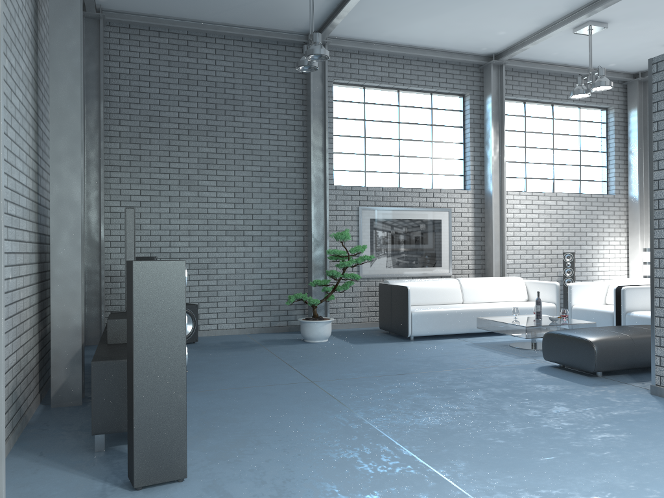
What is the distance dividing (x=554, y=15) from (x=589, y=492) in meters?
6.29

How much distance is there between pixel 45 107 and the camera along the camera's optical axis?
4526 mm

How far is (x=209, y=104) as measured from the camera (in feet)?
24.6

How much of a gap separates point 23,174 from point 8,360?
1.19m

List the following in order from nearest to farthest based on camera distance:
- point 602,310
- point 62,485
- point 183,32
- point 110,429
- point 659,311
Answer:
point 62,485 → point 110,429 → point 659,311 → point 602,310 → point 183,32

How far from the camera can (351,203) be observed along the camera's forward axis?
8118mm

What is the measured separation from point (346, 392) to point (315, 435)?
1.05 m

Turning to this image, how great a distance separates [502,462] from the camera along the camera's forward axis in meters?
2.93

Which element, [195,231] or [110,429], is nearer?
[110,429]

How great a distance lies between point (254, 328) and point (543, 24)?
546 cm

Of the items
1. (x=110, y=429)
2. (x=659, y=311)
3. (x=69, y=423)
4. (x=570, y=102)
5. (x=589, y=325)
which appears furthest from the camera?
(x=570, y=102)

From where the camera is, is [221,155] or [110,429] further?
[221,155]

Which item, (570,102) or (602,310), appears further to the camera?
(570,102)

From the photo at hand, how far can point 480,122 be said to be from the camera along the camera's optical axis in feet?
28.9

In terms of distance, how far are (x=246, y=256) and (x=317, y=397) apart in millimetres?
3660

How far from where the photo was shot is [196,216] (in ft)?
24.3

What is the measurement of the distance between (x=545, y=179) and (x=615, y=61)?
2050 millimetres

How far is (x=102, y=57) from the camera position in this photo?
6784 mm

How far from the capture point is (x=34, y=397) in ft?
13.0

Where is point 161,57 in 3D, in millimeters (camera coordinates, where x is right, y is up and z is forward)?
(-2159, 2430, 7292)

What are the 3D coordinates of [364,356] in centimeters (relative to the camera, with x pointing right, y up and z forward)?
(33, -111, 593)

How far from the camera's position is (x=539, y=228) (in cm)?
916

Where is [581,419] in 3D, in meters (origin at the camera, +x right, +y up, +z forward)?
(1.58, -1.08, 3.65)
